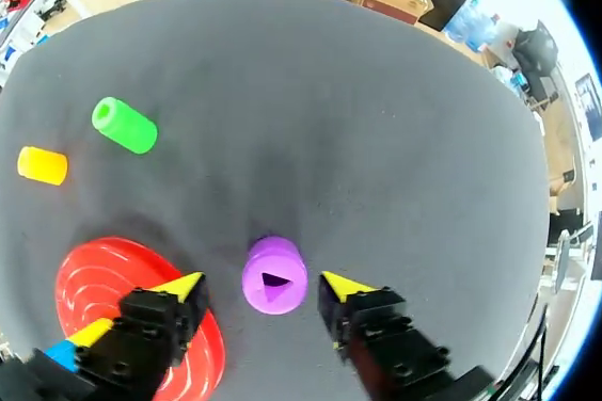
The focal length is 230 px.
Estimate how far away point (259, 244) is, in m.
0.134
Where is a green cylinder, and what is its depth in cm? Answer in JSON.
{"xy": [115, 119], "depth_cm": 11.3}
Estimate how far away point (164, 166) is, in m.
0.156
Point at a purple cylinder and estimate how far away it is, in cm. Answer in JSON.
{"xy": [274, 274], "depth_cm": 9.8}
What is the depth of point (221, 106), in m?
0.159
